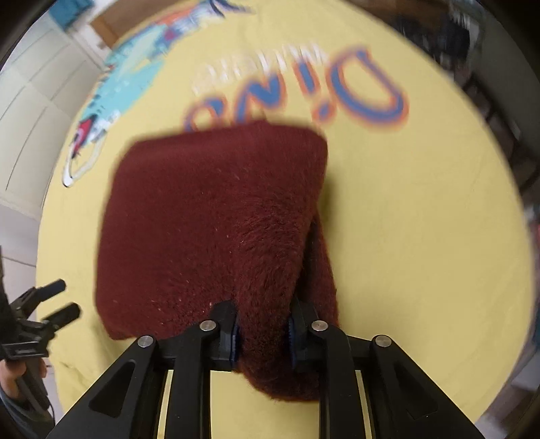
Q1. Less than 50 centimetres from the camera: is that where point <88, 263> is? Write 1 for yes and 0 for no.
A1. 1

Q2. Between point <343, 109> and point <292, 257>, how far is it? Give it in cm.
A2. ~22.8 centimetres

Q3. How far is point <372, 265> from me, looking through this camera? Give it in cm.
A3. Approximately 17.9 centimetres.

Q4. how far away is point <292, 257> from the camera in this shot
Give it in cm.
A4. I'd say 10.1 centimetres.

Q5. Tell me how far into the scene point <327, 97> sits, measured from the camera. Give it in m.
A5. I'd estimate 0.235 metres.

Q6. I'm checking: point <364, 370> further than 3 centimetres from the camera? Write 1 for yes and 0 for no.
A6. 1

